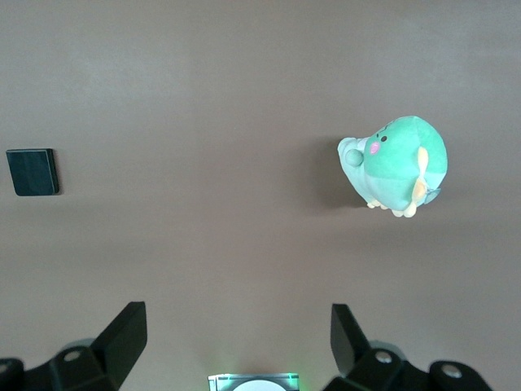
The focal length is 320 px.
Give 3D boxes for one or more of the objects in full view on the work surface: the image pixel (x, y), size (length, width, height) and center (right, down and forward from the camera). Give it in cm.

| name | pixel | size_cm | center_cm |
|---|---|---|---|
| turquoise plush toy | [401, 168] | [11.7, 11.2, 18.6] | [18.9, -5.0, 47.5] |

